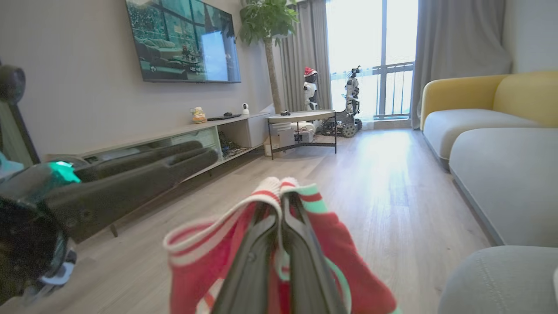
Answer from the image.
Input: How much distance separates the camera from pixel (127, 221) in centimetres? Reply in plain English.
Output: Pixel (127, 221) sits 143 cm from the camera.
Input: How much distance separates the camera from pixel (306, 52) in centimetres? Reply in plain English.
Output: Pixel (306, 52) sits 347 cm from the camera.
Input: How much distance separates the camera from pixel (181, 69) in centimetres? Reply in plain English.
Output: Pixel (181, 69) sits 197 cm from the camera.
Input: How much distance separates the camera from pixel (111, 18) in centimetres? Reply in plain English.
Output: Pixel (111, 18) sits 151 cm from the camera.
Input: How much distance separates the camera from pixel (502, 44) in centimetres? Reply in plain English.
Output: Pixel (502, 44) sits 255 cm from the camera.
Input: How much distance separates the camera from pixel (256, 120) in centimetres? Reply in plain English.
Output: Pixel (256, 120) sits 239 cm from the camera.
Input: Checking: how far is pixel (464, 237) from my camera right now in centimetres? Reply in plain English.
Output: Pixel (464, 237) is at a depth of 91 cm.
Input: Using depth, how far is pixel (306, 52) from pixel (111, 18) in centimetres? Reply in plain English.
Output: The distance separating pixel (306, 52) and pixel (111, 18) is roughly 265 cm.
